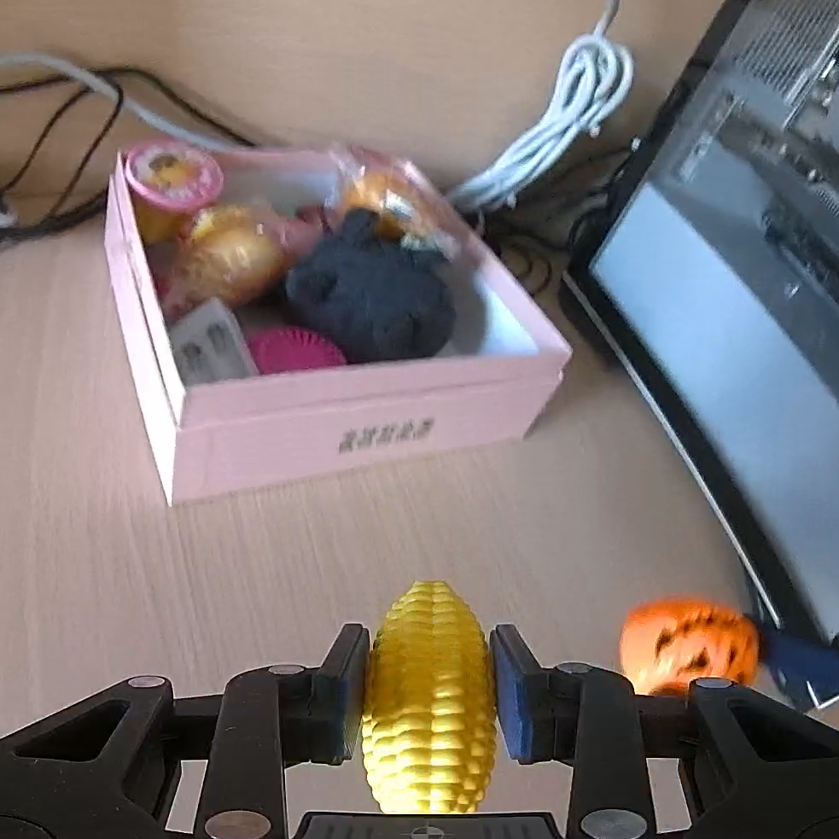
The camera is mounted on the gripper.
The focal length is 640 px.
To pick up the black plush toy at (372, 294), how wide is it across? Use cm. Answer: 8.4 cm.
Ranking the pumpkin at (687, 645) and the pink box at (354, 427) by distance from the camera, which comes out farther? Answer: The pink box.
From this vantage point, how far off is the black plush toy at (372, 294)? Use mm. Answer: 297 mm.
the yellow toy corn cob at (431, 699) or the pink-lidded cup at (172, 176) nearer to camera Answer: The yellow toy corn cob.
